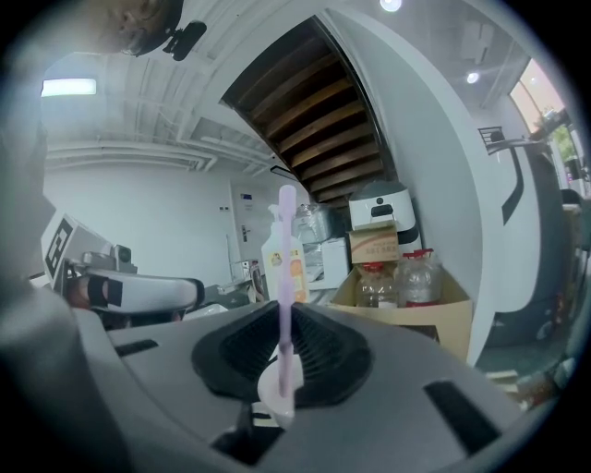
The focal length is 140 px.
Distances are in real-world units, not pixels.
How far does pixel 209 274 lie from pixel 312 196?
7.199ft

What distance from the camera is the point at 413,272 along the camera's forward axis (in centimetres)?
59.0

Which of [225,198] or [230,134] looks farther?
[225,198]

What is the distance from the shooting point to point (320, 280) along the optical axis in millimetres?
1019

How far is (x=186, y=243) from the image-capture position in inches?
74.01

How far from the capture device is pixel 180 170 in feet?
6.073

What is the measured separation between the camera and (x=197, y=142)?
59.58 inches

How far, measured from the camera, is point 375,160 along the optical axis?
162.8 centimetres

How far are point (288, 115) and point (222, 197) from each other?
5.979 feet

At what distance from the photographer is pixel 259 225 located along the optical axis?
3032 millimetres

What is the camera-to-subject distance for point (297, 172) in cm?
201.8

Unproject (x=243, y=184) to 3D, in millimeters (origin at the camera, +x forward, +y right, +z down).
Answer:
(2830, -1065, -1101)

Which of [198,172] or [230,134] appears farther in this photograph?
[198,172]

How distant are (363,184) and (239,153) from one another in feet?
6.932

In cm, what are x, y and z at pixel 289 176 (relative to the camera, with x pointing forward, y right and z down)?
(323.9, -7.5, -141.5)

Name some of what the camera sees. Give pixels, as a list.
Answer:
- pale lilac toothbrush (284, 278)

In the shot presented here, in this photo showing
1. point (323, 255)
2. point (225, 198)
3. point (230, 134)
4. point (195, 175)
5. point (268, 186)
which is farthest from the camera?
point (268, 186)

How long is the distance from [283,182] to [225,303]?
12.037 ft
